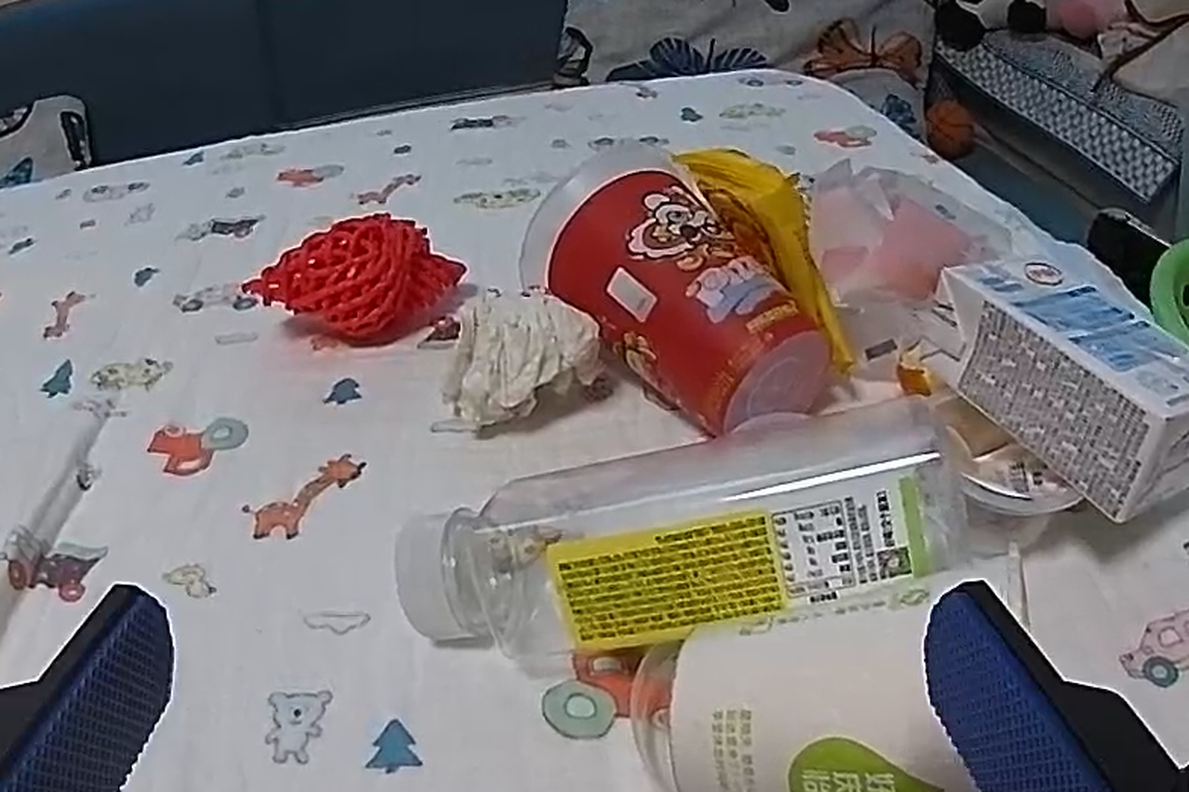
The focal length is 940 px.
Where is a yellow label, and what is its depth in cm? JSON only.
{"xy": [630, 588], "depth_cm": 24.1}
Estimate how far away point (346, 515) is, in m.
0.338
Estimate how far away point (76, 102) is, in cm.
131.9
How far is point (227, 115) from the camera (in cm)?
137.2
